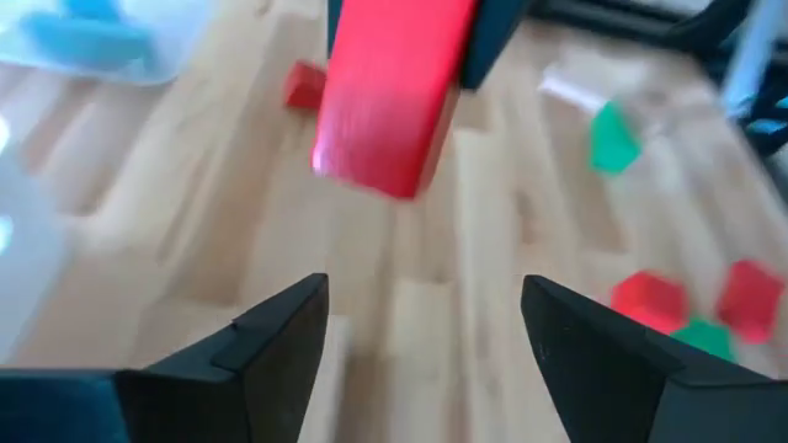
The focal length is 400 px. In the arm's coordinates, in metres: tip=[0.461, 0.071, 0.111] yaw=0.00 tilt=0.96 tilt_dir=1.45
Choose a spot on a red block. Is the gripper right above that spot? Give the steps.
Red block: at (754, 287)
Where the gripper would land: (377, 393)
Offset right in the picture ≈ 0.268 m
Offset up in the picture ≈ 0.078 m
Picture right, in the arm's axes = (cos(yaw), sin(yaw)) = (cos(0.00), sin(0.00)) = (1.000, 0.000)
Picture up, in the arm's axes = (-sin(yaw), cos(yaw)) = (0.000, 1.000)
Move = offset right × picture right + offset up × picture up = 0.268 × (1.000, 0.000) + 0.078 × (0.000, 1.000) = (0.268, 0.078) m
Goal = tip + move = (0.461, 0.071) + (0.268, 0.078) = (0.729, 0.149) m
Length of the move = √(0.268² + 0.078²) = 0.279 m
Lined up (within 0.02 m)? 0.279 ≥ 0.02, so no
